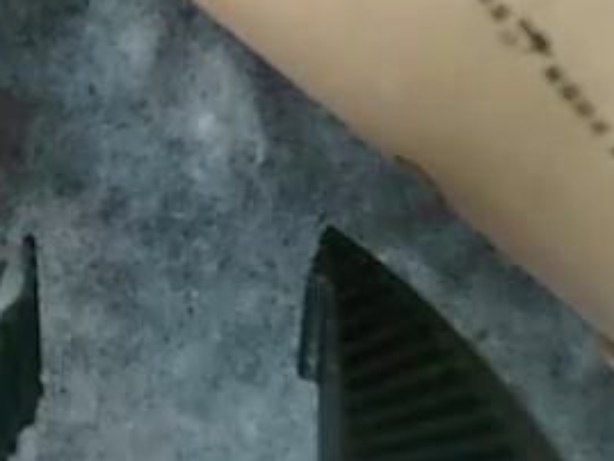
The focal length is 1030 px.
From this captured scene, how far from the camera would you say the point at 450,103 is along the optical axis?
10.1 centimetres

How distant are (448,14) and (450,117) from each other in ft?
0.04

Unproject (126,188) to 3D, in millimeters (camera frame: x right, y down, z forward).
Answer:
(-26, -6, 150)

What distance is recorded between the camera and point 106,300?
0.15m

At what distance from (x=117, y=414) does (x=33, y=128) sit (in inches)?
1.73

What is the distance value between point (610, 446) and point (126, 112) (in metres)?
0.09

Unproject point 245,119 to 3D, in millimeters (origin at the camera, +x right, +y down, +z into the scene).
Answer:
(-9, -16, 152)

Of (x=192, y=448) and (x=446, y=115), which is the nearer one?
(x=446, y=115)

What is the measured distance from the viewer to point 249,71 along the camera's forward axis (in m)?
0.15

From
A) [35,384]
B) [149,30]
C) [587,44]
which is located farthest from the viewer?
[149,30]

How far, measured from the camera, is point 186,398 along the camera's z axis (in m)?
0.15

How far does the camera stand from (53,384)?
15.1 cm

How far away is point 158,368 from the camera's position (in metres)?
0.15

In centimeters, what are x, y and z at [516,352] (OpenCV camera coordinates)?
(3.1, 1.8, 16.1)

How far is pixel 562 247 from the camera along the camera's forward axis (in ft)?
0.35

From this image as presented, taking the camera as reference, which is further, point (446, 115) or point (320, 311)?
point (320, 311)

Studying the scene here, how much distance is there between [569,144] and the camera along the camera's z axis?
0.321 feet

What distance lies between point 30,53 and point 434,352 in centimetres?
7.4

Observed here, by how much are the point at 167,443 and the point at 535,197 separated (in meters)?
0.07

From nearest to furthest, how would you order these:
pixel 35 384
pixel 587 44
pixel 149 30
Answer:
pixel 587 44, pixel 35 384, pixel 149 30

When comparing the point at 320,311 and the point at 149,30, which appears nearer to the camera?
the point at 320,311

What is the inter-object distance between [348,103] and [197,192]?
4.7 cm

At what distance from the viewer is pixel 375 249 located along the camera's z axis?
15.7 centimetres
